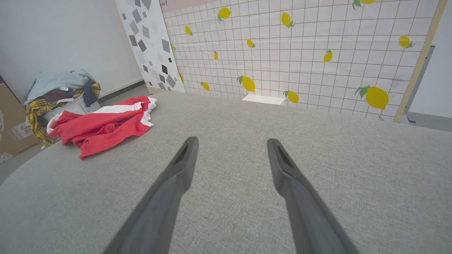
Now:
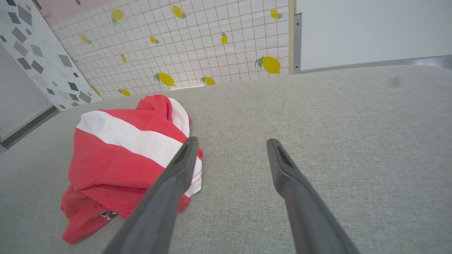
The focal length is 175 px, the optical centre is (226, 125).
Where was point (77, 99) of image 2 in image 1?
[163, 81]
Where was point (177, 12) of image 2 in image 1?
[285, 19]
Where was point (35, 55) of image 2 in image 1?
[143, 35]
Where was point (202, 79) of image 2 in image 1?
[285, 92]
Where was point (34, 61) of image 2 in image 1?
[141, 40]
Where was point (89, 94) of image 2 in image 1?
[175, 80]
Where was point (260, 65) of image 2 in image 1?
[362, 95]
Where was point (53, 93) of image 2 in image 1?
[147, 70]
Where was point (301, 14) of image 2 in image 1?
[433, 47]
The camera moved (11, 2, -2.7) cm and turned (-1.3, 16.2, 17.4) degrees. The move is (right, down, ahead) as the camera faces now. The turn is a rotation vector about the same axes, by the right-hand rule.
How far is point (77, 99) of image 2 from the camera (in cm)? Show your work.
Match in image 1: (163, 81)
Lens distortion: small
With the camera's turn undone = (163, 81) rotated by (1.3, -16.2, -17.4) degrees = (85, 102)
Disparity in x = 85 − 77 = 8 px, too small to triangulate
Depth by eye ≈ 124.7 cm
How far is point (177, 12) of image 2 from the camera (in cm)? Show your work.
Match in image 1: (285, 19)
Lens distortion: small
With the camera's turn undone = (285, 19) rotated by (1.3, -16.2, -17.4) degrees = (201, 11)
Disparity in x = 201 − 177 = 24 px
Pixels from centre = 201 − 226 = -25 px
Depth = (focal length × move right − pixels from centre × move ahead) / disparity = (175 × 11 − (-25) × (-2.7)) / 24 = (1925 − 67.5) / 24 = 1857.5 / 24 = 77.4 cm
